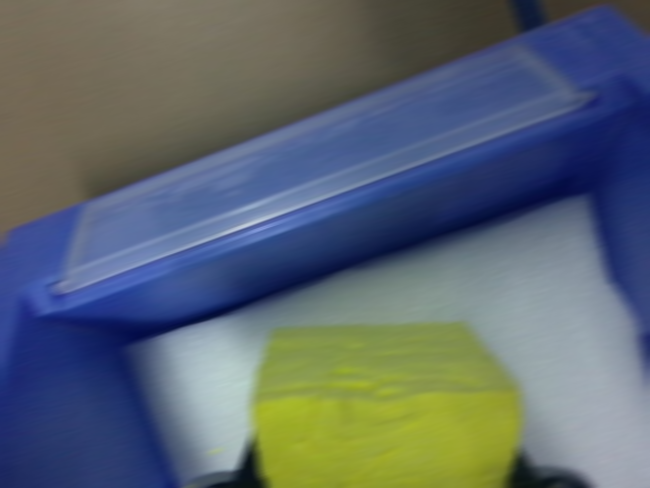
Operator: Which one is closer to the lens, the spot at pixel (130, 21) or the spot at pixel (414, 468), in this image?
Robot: The spot at pixel (414, 468)
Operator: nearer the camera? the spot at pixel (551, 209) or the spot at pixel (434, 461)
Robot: The spot at pixel (434, 461)
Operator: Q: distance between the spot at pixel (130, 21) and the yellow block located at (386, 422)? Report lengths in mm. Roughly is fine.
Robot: ~187mm
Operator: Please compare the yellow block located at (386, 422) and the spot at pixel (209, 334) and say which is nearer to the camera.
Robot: The yellow block located at (386, 422)
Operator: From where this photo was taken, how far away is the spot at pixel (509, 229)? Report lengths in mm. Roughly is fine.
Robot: ~189mm
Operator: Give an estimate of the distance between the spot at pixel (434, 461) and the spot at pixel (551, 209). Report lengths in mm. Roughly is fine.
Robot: ~103mm
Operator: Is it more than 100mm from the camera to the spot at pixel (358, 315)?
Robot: Yes
